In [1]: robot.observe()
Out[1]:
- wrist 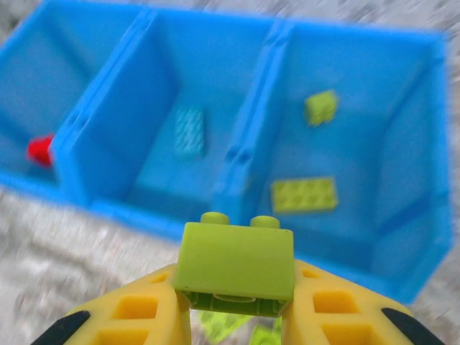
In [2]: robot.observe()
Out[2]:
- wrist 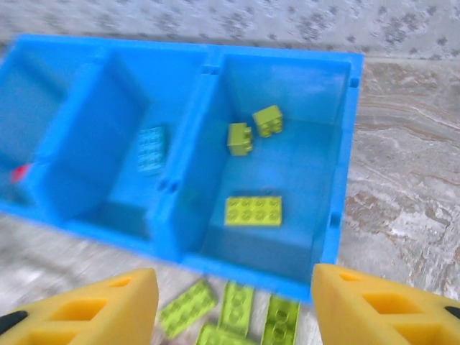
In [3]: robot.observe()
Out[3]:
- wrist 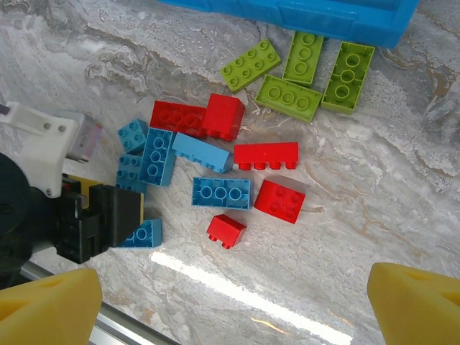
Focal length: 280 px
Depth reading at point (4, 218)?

about 15.1 cm

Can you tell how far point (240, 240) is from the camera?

about 30.9 cm

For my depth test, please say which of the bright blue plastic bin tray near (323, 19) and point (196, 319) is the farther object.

point (196, 319)

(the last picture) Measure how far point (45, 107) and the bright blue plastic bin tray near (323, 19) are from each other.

about 38.1 cm

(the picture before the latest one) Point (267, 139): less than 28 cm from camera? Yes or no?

no

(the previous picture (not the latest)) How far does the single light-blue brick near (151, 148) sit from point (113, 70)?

about 11.2 cm

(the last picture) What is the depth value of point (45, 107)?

about 39.8 cm

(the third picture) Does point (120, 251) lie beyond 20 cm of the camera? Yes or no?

yes

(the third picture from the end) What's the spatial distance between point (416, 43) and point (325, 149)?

about 13.6 cm

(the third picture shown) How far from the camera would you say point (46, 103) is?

about 39.8 cm

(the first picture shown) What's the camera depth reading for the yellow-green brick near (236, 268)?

about 7.6 cm

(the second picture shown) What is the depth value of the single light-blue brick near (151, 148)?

about 38.7 cm

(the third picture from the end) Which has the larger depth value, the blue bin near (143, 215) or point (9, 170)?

point (9, 170)

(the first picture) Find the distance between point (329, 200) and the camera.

about 28.9 cm

